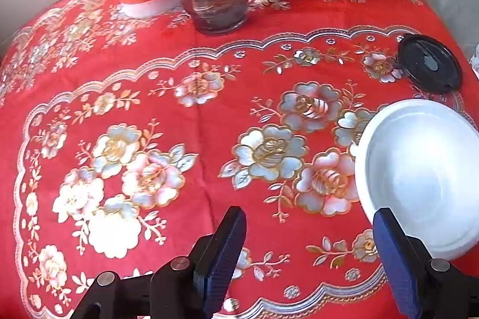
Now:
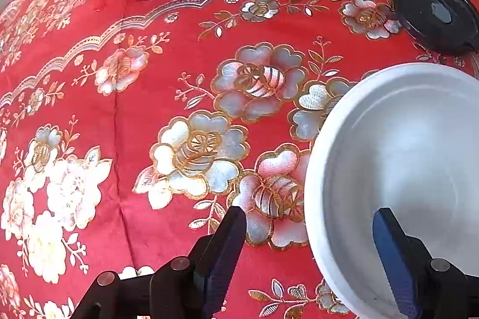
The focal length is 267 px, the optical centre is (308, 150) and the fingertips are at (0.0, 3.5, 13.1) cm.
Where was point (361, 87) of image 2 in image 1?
[383, 113]
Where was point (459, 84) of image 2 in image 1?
[443, 113]
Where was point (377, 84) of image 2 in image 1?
[390, 112]
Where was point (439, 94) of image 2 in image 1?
[431, 119]
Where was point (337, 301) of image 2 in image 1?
[366, 253]
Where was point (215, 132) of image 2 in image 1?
[283, 139]
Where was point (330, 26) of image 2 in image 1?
[356, 72]
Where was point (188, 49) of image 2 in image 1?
[256, 80]
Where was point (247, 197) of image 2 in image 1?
[307, 181]
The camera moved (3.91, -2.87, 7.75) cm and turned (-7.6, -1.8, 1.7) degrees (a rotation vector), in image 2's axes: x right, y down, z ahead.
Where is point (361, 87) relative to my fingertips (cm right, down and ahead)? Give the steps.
In image 1: (383, 113)
Lens distortion: small
Corrected for the turn = (383, 113) rotated by (7.6, 1.8, -1.7) degrees = (393, 73)
Disparity in x = 393 - 361 = 32 px
Pixels from centre = 393 - 308 = 85 px
Depth = (focal length * move right - pixels from centre * move ahead) / disparity = (267 * 3.91 - 85 * 7.75) / 32 = (1043.97 - 658.75) / 32 = 385.22 / 32 = 12.0 cm
Right of the camera = (x - centre x) * depth / focal length = (361 - 308) * 12.0 / 267 = 2.4 cm
Down from the camera = (y - centre y) * depth / focal length = (87 - 150) * 12.0 / 267 = -2.8 cm
Offset = (right, down, depth) - fingertips = (2.4, -2.8, 12.0) - (0.0, 3.5, 13.1) = (2.4, -6.3, -1.1) cm
Between the fingers? no
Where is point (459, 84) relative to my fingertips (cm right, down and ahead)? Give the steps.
In image 1: (443, 113)
Lens distortion: too large to triangulate
Depth: about 11.9 cm
Right of the camera: about 7.8 cm
Down from the camera: about -3.4 cm
Offset = (right, down, depth) - fingertips = (7.8, -3.4, 11.9) - (0.0, 3.5, 13.1) = (7.8, -6.9, -1.2) cm
Between the fingers? no
